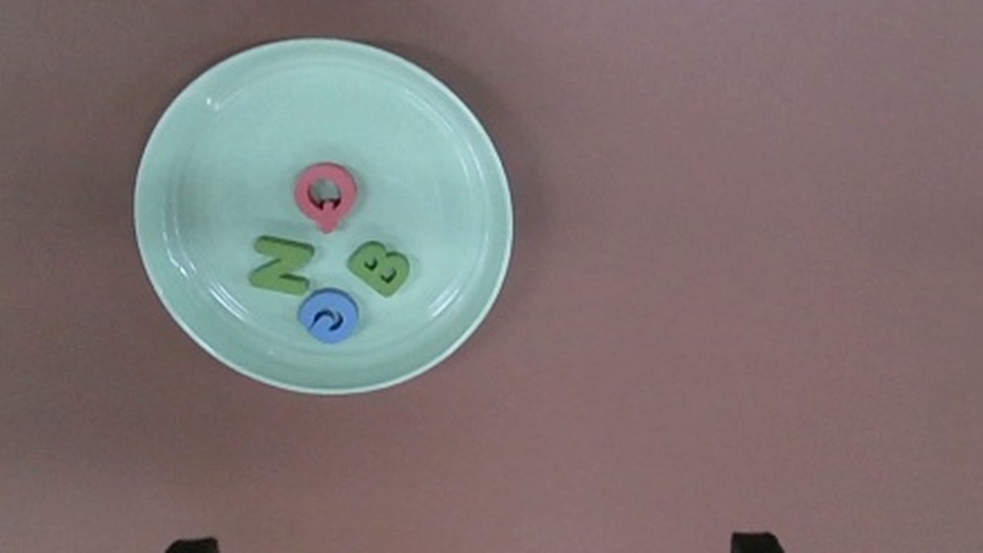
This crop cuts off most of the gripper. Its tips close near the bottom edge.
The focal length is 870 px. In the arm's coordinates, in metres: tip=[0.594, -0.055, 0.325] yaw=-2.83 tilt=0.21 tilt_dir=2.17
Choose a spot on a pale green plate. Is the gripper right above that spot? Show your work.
Pale green plate: pixel (284, 108)
Where the gripper would land: (469, 161)
Offset right in the image: about -0.097 m
Offset up in the image: about 0.030 m
Image right, in the arm's axes = (cos(yaw), sin(yaw)) = (cos(-2.83), sin(-2.83)) = (-0.952, -0.307)
Image up, in the arm's axes = (-sin(yaw), cos(yaw)) = (0.307, -0.952)
Move = offset right * image right + offset up * image up = -0.097 * (-0.952, -0.307) + 0.030 * (0.307, -0.952) = (0.102, 0.001) m
Target = tip + move = (0.594, -0.055) + (0.102, 0.001) = (0.696, -0.054) m
Length of the move = sqrt(0.102^2 + 0.001^2) = 0.102 m
Lined up (within 0.02 m)? 0.102 >= 0.02, so no
